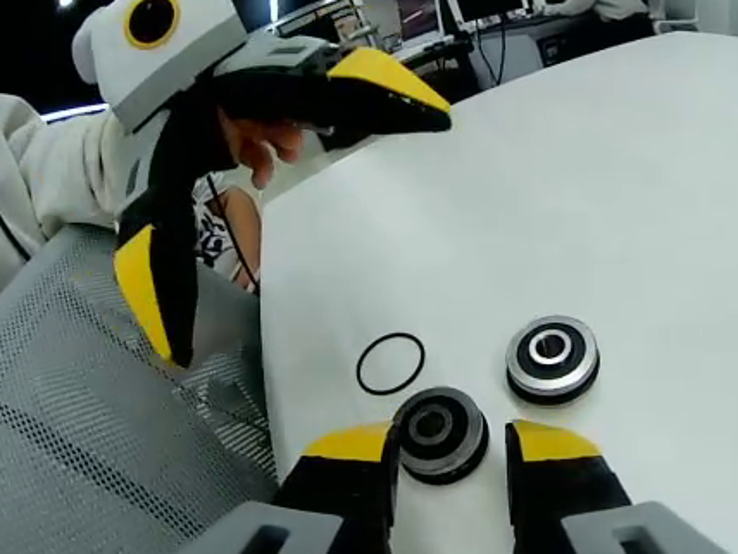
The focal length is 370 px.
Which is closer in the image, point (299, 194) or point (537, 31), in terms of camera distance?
point (299, 194)

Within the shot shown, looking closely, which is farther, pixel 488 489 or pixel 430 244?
pixel 430 244

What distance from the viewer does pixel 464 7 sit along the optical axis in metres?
2.037

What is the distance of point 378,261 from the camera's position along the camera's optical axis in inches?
11.71

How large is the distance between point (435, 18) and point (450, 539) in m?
0.817

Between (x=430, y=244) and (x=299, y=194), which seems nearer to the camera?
(x=430, y=244)

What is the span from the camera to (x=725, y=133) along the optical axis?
0.661 ft

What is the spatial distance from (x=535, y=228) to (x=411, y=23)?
0.796 meters

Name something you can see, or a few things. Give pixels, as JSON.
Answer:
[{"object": "ring", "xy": [390, 359]}]

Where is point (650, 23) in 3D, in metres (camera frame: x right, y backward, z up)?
(1.500, -1.202, 1.431)

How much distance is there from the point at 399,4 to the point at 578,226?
3.027 ft

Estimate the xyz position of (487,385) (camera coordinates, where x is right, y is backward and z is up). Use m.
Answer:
(0.056, -0.166, -0.054)

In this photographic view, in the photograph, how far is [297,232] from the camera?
1.408 ft

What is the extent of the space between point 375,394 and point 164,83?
0.632ft

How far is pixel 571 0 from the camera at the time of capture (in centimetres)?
133.9

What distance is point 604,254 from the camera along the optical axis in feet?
0.616

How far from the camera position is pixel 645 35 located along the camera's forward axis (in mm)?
1248

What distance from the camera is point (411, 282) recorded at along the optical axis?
257mm
